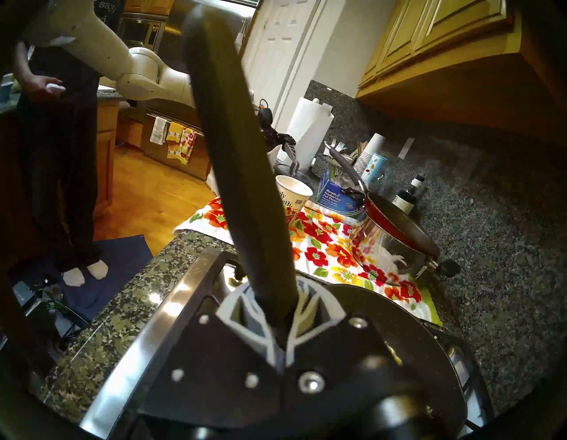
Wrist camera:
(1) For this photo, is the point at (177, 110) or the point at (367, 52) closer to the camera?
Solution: The point at (367, 52).
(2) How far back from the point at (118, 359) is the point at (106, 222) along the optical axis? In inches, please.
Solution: Approx. 49.4 in.
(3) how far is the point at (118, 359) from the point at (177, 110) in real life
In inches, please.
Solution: Approx. 103.3 in.
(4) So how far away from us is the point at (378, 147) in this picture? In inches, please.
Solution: Approx. 41.4 in.
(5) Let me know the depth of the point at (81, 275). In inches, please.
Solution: Approx. 38.8 in.
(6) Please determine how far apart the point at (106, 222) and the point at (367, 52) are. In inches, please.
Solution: Approx. 84.5 in.
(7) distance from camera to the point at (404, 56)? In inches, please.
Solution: Approx. 22.9 in.
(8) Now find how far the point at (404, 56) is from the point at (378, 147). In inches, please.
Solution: Approx. 19.9 in.
